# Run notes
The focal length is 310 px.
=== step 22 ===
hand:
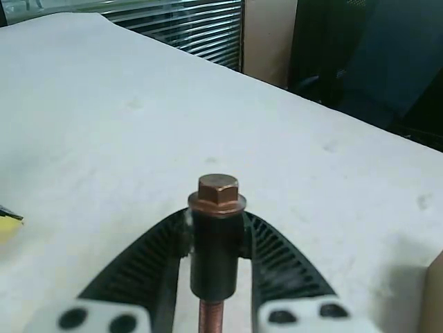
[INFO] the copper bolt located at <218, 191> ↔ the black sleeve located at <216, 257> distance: 2.6cm.
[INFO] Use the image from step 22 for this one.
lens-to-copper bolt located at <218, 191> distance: 11.5cm.
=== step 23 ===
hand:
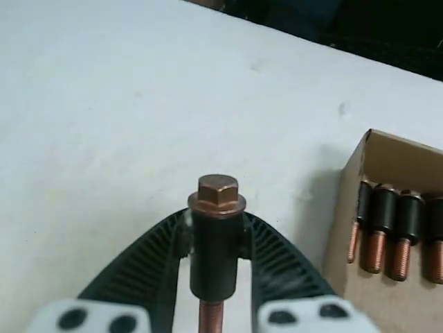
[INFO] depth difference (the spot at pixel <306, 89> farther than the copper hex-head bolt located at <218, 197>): 23.6cm.
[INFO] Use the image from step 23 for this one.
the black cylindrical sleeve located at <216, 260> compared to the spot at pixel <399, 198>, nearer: The black cylindrical sleeve located at <216, 260>.
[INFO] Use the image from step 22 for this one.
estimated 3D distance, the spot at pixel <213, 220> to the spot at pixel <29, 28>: 58.0cm.
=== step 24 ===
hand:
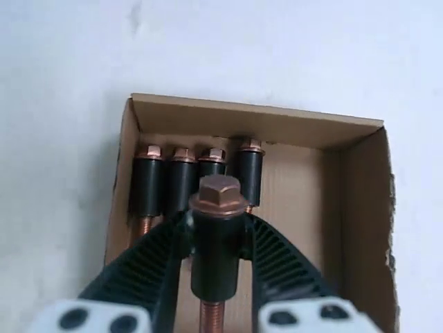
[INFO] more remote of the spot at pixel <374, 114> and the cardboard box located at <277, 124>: The spot at pixel <374, 114>.
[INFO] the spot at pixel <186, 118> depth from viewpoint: 18.5cm.
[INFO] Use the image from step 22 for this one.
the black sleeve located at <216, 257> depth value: 12.0cm.
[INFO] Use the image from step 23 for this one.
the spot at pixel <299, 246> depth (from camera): 23.3cm.
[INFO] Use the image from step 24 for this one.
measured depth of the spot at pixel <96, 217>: 19.8cm.
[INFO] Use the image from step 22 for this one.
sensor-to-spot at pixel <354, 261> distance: 24.7cm.
